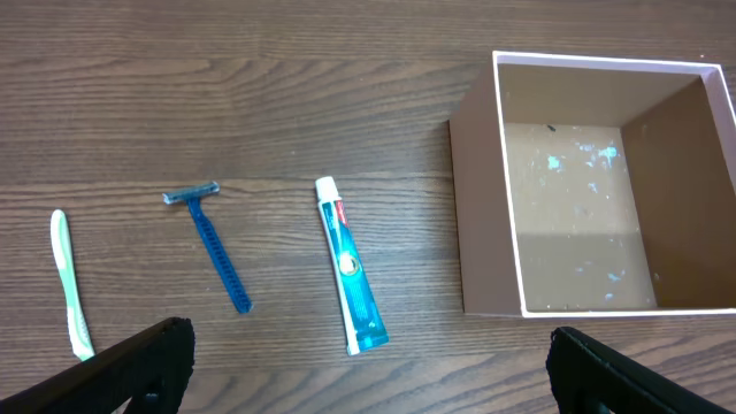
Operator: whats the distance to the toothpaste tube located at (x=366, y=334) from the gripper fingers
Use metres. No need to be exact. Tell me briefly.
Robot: 0.21 m, roughly.
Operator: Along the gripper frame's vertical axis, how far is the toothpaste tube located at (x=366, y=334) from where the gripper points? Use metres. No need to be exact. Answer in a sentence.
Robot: Move 0.15 m down.
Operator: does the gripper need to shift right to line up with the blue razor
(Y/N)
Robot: N
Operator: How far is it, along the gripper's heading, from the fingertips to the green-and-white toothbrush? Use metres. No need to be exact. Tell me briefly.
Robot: 0.18 m forward.
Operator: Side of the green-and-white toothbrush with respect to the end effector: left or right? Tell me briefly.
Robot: Left!
